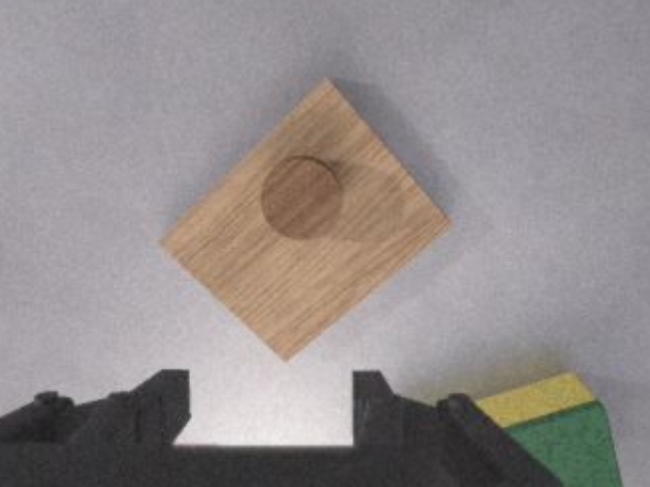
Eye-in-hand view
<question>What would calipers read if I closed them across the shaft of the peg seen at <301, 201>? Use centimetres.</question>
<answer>3.5 cm</answer>
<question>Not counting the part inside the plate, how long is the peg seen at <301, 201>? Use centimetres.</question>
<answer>1.3 cm</answer>
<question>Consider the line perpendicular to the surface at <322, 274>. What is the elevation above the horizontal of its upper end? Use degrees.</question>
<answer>90°</answer>
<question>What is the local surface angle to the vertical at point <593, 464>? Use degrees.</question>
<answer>90°</answer>
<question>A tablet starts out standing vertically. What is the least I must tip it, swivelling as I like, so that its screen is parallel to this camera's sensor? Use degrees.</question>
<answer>73°</answer>
